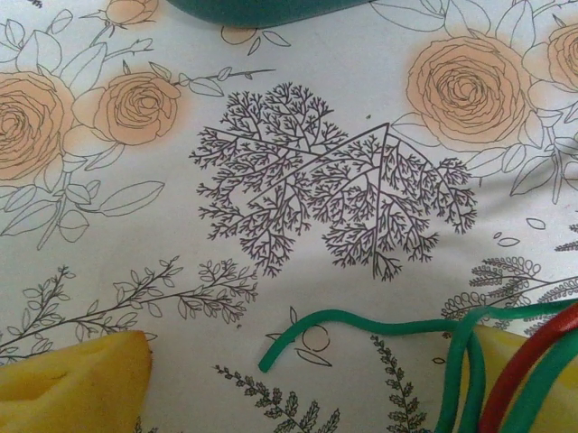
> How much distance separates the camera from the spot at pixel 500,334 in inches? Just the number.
3.2
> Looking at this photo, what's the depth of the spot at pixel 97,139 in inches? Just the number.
4.3
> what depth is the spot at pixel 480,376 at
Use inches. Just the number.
3.1
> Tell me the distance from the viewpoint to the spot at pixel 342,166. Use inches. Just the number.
4.2
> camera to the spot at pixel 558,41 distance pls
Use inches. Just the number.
4.5
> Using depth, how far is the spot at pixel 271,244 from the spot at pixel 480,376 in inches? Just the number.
2.4
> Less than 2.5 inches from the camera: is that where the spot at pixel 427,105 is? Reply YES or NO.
NO
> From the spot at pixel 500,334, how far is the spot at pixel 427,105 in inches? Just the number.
2.7
